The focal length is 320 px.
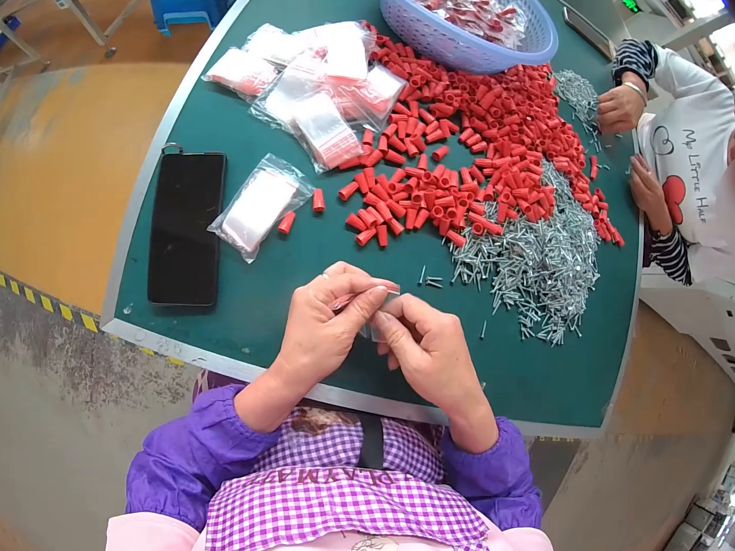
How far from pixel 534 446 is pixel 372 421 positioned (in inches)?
58.03

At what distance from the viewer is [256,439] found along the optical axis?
9.71 inches

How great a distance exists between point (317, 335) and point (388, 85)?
11.72 inches

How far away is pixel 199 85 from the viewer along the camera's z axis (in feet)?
0.984

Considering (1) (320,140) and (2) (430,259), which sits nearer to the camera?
(1) (320,140)

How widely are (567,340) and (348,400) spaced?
32.1 centimetres

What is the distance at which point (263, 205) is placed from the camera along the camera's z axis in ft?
0.984

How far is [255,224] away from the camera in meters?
0.294

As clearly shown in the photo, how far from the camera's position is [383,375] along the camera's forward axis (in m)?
0.339

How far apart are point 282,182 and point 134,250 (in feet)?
0.581

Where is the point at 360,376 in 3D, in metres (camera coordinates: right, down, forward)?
(-0.007, 0.109, 0.336)

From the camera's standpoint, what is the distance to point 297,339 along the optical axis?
0.806 feet

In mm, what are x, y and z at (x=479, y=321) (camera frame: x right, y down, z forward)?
(135, 53, 365)

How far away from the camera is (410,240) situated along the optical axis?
34.8 centimetres

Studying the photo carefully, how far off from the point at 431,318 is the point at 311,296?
100mm

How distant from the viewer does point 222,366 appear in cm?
29.7

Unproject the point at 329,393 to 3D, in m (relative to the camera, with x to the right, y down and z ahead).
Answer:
(-0.040, 0.126, 0.327)

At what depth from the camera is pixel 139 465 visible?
204mm

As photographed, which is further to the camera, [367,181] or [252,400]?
[367,181]

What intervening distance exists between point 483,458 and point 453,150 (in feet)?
1.127
